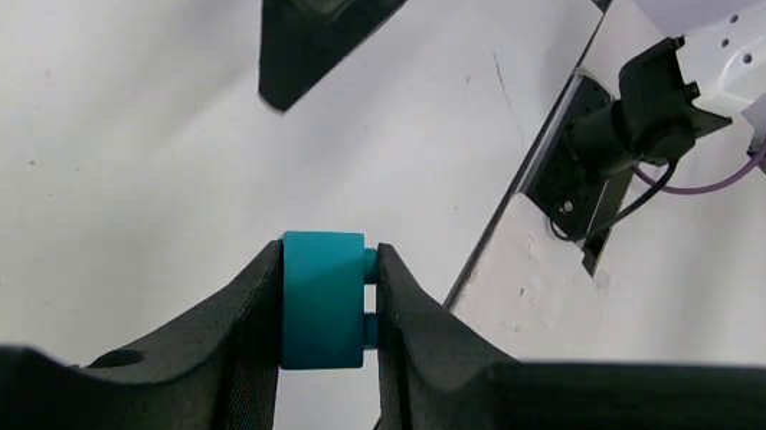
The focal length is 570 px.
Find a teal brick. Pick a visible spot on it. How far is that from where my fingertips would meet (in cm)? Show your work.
Where the fingertips would meet: pixel (331, 253), depth ≈ 14.9 cm
Teal brick: pixel (323, 301), depth ≈ 12.9 cm
Forward = object depth - fingertip depth = 12.9 - 14.9 = -2.0 cm
Right of the fingertips ≈ -0.1 cm
Down from the fingertips ≈ 0.9 cm
Straight-line distance = √(forward² + right² + down²) = √((-2.0)² + (-0.1)² + 0.9²) = 2.2 cm
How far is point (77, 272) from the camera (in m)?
0.334
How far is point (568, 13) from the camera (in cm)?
67.3
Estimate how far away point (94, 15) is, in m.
0.396
